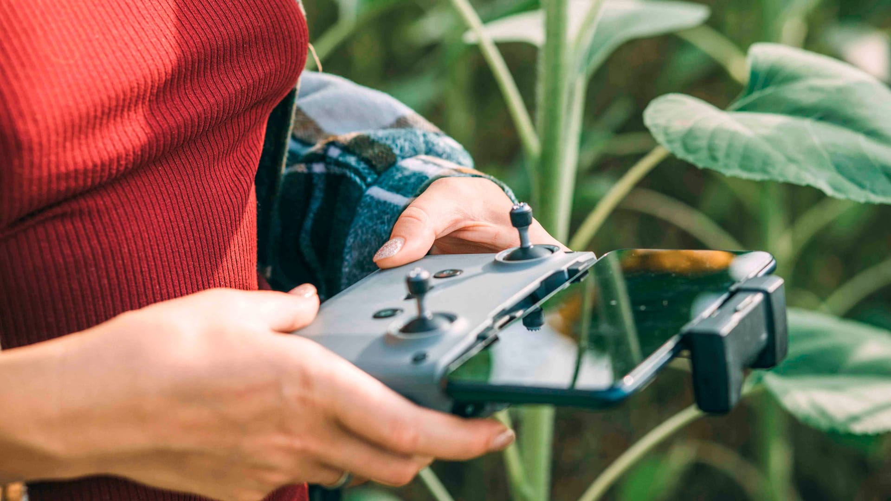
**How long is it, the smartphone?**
14.2 centimetres.

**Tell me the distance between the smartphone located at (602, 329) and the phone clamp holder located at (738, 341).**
5.4 centimetres.

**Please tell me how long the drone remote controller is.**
20.2 centimetres.

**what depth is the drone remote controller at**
49.2 centimetres.

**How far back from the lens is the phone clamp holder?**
44.8 centimetres.

